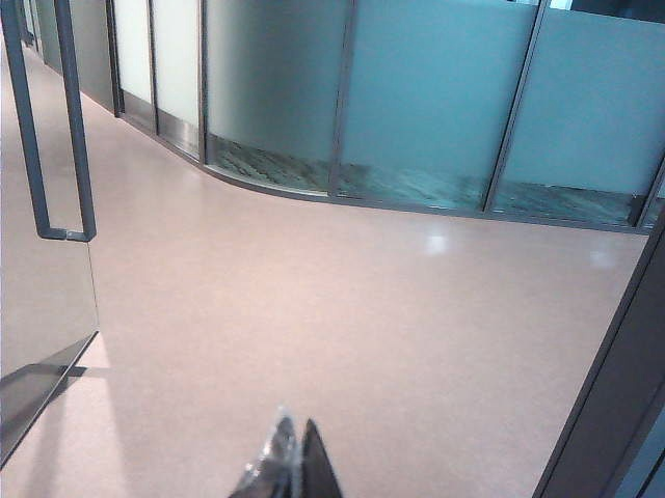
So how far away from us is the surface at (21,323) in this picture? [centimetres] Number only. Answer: 115.2
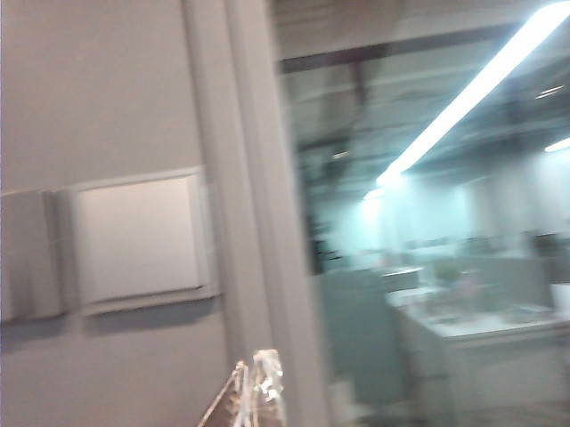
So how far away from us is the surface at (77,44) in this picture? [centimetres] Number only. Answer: 31.0
